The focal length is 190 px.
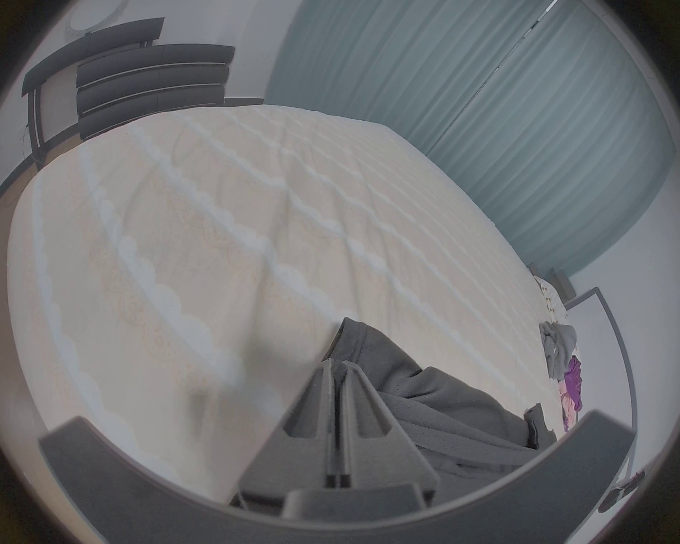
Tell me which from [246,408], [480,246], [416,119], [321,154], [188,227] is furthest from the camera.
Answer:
[416,119]

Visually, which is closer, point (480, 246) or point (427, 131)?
point (480, 246)

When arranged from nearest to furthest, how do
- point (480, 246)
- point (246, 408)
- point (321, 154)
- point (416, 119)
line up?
point (246, 408) < point (321, 154) < point (480, 246) < point (416, 119)

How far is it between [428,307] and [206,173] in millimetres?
284

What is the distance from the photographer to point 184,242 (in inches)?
4.43

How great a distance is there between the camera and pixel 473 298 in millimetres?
267

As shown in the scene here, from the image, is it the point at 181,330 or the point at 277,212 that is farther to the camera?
the point at 277,212

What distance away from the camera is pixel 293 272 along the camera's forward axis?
144 mm

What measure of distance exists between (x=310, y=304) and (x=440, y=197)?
54.9 centimetres

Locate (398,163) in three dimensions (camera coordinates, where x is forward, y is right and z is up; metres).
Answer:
(0.486, 0.173, 0.318)

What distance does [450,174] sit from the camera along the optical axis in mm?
1179

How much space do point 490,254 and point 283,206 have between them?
1.988ft

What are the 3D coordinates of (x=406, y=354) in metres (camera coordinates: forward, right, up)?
(0.132, 0.052, -0.064)

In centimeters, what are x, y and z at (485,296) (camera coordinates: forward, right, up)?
(29.8, 27.8, -4.8)

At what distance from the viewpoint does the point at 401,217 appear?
11.20 inches

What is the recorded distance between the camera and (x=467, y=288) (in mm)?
273

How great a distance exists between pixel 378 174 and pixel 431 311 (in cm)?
28.7

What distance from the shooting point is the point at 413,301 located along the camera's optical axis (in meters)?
0.192

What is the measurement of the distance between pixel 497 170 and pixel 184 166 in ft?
5.491

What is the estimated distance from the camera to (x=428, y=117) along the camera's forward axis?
1.024 m

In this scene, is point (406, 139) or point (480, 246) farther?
point (406, 139)

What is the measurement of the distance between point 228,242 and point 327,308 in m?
0.093

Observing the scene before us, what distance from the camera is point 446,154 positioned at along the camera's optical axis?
3.662ft
